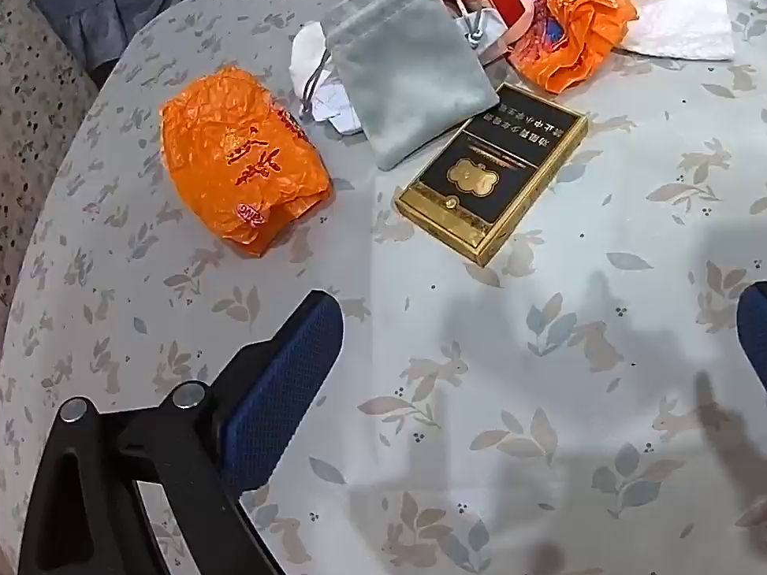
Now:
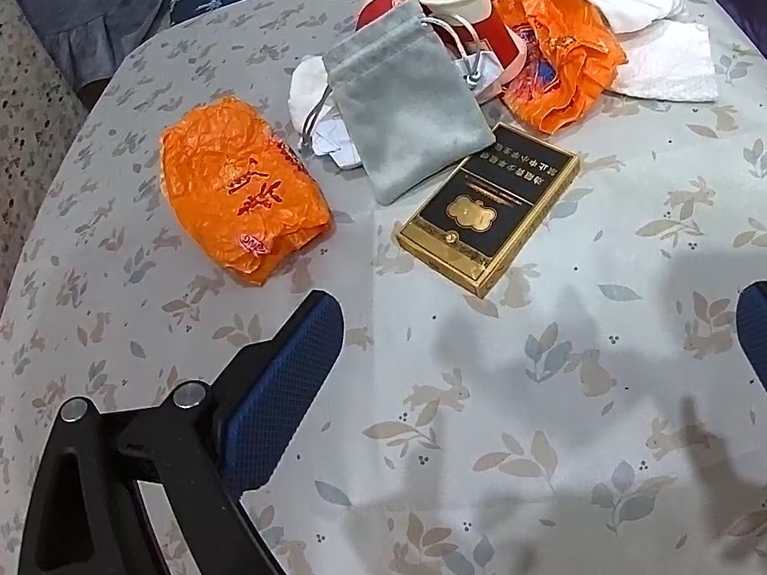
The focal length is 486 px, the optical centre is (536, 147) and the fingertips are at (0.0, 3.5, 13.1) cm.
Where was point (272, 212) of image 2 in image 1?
[270, 181]
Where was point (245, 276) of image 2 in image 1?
[243, 248]
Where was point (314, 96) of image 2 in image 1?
[315, 61]
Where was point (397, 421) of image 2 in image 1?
[393, 396]
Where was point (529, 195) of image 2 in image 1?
[534, 158]
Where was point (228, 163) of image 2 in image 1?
[228, 133]
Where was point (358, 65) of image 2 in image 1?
[356, 27]
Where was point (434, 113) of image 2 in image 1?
[435, 73]
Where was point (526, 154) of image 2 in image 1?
[531, 115]
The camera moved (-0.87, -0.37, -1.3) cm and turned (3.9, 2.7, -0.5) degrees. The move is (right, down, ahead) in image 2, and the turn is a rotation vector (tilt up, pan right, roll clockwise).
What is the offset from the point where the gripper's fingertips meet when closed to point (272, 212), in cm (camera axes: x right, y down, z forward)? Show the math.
Match in image 1: (270, 181)
Lens distortion: significant, but it mostly cancels in the depth
Corrected for the turn = (270, 181) rotated by (-3.9, -2.7, 0.5) degrees = (237, 213)
Disparity in x = 237 - 272 = -35 px
Pixels from centre = 237 - 536 = -299 px
Depth = (focal length * move right - pixels from centre * move ahead) / disparity = (486 * (-0.87) - (-299) * (-1.3)) / (-35) = (-422.82 - 388.7) / (-35) = -811.52 / (-35) = 23.2 cm
Right of the camera ~ -14.2 cm
Down from the camera ~ 3.5 cm
From the fingertips = (right, down, depth) - fingertips = (-14.2, 3.5, 23.2) - (0.0, 3.5, 13.1) = (-14.2, 0.0, 10.1) cm
Would closing now pinch that exact spot? no
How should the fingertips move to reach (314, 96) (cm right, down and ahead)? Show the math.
Match in image 1: (315, 61)
Lens distortion: significant, but it mostly cancels in the depth
Corrected for the turn = (315, 61) rotated by (-3.9, -2.7, 0.5) degrees = (290, 91)
Disparity in x = 290 - 314 = -24 px
Pixels from centre = 290 - 536 = -246 px
Depth = (focal length * move right - pixels from centre * move ahead) / disparity = (486 * (-0.87) - (-246) * (-1.3)) / (-24) = (-422.82 - 319.8) / (-24) = -742.62 / (-24) = 30.9 cm
Right of the camera ~ -15.3 cm
Down from the camera ~ -3.5 cm
From the fingertips = (right, down, depth) - fingertips = (-15.3, -3.5, 30.9) - (0.0, 3.5, 13.1) = (-15.3, -7.0, 17.8) cm
Would closing now pinch that exact spot? no
